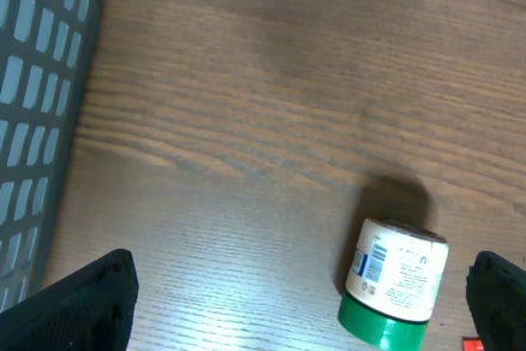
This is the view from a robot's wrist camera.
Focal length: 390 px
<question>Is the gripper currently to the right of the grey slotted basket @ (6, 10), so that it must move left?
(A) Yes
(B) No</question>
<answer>A</answer>
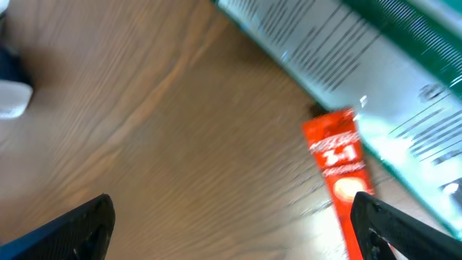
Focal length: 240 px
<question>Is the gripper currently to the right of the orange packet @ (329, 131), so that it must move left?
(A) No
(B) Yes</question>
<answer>A</answer>
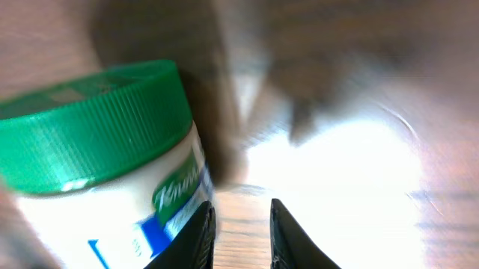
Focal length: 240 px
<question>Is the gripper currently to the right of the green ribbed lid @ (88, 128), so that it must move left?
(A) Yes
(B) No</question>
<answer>A</answer>
